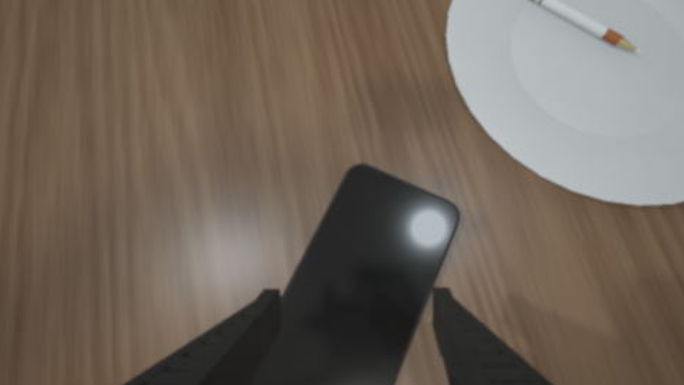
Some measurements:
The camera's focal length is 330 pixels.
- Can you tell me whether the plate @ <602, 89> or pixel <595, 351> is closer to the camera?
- Pixel <595, 351>
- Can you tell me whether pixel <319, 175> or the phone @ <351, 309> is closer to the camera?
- The phone @ <351, 309>
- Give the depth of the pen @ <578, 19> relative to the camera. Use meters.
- 0.206 meters
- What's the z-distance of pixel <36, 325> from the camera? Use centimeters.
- 21.3 centimeters
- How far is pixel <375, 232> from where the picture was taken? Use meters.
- 0.193 meters
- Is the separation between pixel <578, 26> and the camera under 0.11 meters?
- No
